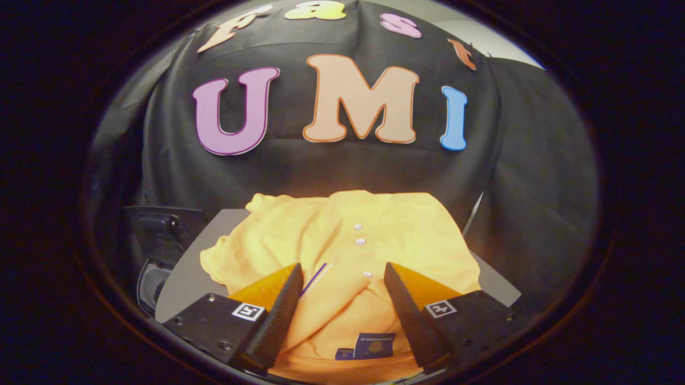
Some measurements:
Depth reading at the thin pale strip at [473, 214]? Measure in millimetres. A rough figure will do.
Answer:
795 millimeters.
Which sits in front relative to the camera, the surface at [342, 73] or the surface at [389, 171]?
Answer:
The surface at [342, 73].
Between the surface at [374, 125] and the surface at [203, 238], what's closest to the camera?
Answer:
The surface at [203, 238].
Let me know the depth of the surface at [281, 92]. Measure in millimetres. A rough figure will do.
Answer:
358 millimeters.
